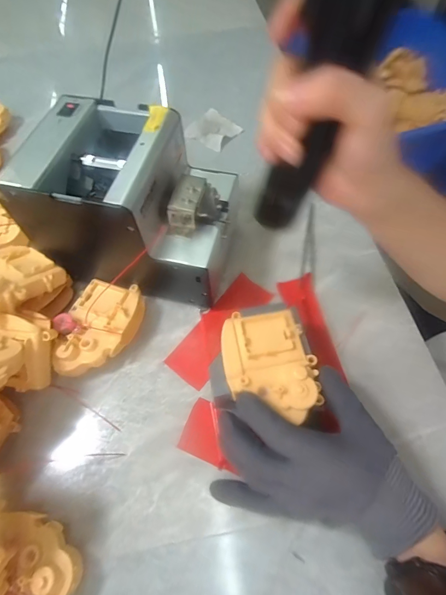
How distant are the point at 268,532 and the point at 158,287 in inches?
9.31

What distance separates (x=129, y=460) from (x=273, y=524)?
131 millimetres

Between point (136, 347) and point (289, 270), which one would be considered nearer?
point (136, 347)

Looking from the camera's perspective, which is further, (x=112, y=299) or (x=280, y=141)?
(x=112, y=299)

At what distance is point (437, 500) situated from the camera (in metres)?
0.287

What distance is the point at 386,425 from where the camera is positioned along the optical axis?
315mm

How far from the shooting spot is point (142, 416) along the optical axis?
32.6 centimetres

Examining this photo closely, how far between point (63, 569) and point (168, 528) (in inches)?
3.01

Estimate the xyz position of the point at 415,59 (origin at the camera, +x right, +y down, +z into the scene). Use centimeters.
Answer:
(45.8, -56.7, 80.2)

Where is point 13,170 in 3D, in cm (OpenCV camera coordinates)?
(-17.0, -10.4, 27.7)

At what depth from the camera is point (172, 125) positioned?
0.317 metres

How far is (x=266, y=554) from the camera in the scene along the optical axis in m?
0.270

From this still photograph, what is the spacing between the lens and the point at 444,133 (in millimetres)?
605

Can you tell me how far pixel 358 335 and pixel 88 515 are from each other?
294mm

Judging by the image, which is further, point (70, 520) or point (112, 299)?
point (112, 299)

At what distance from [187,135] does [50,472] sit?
465 millimetres

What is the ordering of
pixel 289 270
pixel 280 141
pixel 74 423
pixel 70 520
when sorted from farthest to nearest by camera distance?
pixel 289 270
pixel 74 423
pixel 70 520
pixel 280 141

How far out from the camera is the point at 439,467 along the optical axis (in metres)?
0.298

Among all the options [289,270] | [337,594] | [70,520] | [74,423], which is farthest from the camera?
[289,270]

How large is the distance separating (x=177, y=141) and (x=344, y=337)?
0.842 feet

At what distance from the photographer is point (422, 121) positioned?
30.35 inches

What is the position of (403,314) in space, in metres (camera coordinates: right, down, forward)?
(0.191, 0.018, 0.365)

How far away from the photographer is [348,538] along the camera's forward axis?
0.894 ft
